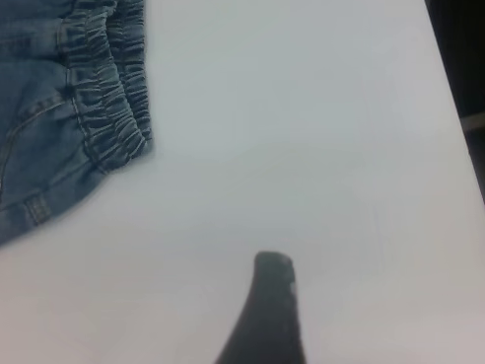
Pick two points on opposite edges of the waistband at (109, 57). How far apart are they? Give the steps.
Actual size ≈ 6.7 cm
Edge pixels: (63, 59), (143, 57)
Size in pixels = √((143 − 63)² + (59 − 57)²) = 80 px
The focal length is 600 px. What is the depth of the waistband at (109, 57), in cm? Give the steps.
Depth = focal length × actual size / size in pixels = 600 × 6.7 / 80 = 50.2 cm
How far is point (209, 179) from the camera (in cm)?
44.9
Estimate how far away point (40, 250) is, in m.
0.425
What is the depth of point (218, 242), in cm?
42.2
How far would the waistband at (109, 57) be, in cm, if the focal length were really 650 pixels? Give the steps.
Depth = focal length × actual size / size in pixels = 650 × 6.7 / 80 = 54.4 cm
